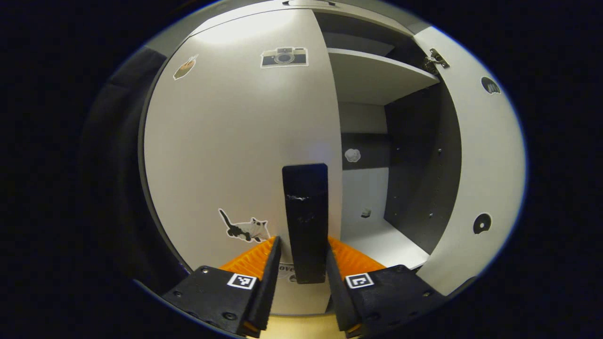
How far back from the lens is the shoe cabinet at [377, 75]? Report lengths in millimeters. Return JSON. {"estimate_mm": 198}
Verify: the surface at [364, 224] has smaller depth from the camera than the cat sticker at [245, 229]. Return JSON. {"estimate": false}
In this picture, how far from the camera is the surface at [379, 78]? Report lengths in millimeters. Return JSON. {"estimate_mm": 208}
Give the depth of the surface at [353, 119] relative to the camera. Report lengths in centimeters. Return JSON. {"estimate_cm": 40.3}
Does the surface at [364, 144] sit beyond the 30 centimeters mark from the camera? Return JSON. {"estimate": true}
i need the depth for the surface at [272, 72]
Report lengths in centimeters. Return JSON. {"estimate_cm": 11.5}
